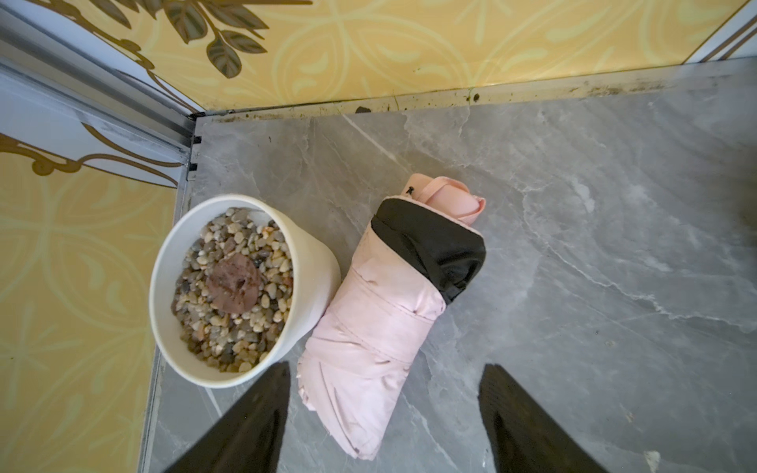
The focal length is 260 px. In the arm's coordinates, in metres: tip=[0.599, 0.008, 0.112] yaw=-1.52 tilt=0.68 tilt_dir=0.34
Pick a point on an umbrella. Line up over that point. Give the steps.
Umbrella: pixel (381, 311)
Spot straight below the gripper: (404, 341)
Gap right in the image ≈ -0.011 m
Gap up in the image ≈ 0.016 m
Image right, in the arm's axes = (cos(yaw), sin(yaw)) = (cos(-1.52), sin(-1.52)) = (0.051, -0.999)
Image up, in the arm's axes = (-sin(yaw), cos(yaw)) = (0.999, 0.051)
Move = gap right × image right + gap up × image up = -0.011 × (0.051, -0.999) + 0.016 × (0.999, 0.051) = (0.015, 0.012) m
New position = tip + move = (0.599, 0.008) + (0.015, 0.012) = (0.614, 0.020) m
Distance to move = √(0.015² + 0.012²) = 0.019 m
Lined up before the move (within 0.02 m)? 0.019 < 0.02, so yes
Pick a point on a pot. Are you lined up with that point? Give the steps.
Pot: pixel (317, 262)
Spot straight below the gripper: (404, 341)
Gap right in the image ≈ -0.048 m
Gap up in the image ≈ 0.041 m
Image right, in the arm's axes = (cos(yaw), sin(yaw)) = (cos(-1.52), sin(-1.52)) = (0.051, -0.999)
Image up, in the arm's axes = (-sin(yaw), cos(yaw)) = (0.999, 0.051)
Move = gap right × image right + gap up × image up = -0.048 × (0.051, -0.999) + 0.041 × (0.999, 0.051) = (0.039, 0.050) m
New position = tip + move = (0.599, 0.008) + (0.039, 0.050) = (0.638, 0.058) m
Distance to move = √(0.039² + 0.050²) = 0.063 m
Lined up (within 0.02 m)? 0.063 ≥ 0.02, so no
